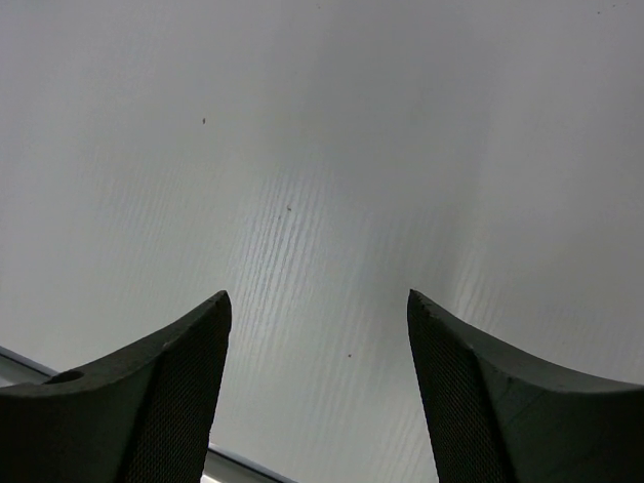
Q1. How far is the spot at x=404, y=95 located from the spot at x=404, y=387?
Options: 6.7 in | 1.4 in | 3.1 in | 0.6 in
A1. 6.7 in

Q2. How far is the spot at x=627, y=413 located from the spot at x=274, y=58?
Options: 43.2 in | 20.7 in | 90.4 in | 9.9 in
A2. 9.9 in

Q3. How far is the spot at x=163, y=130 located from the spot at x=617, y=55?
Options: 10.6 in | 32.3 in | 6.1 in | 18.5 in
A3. 10.6 in

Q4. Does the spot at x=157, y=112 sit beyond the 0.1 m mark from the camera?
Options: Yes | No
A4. Yes

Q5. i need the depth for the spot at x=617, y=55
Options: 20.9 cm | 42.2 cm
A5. 20.9 cm

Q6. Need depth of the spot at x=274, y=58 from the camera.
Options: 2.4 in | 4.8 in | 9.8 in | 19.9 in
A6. 9.8 in

